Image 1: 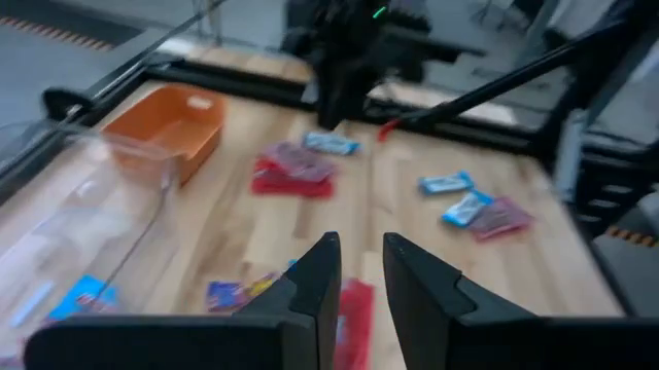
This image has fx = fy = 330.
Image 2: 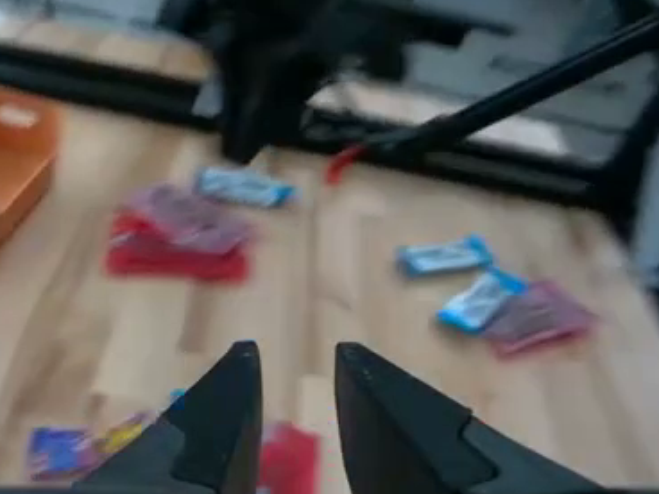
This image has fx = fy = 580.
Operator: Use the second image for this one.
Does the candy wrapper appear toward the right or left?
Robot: right
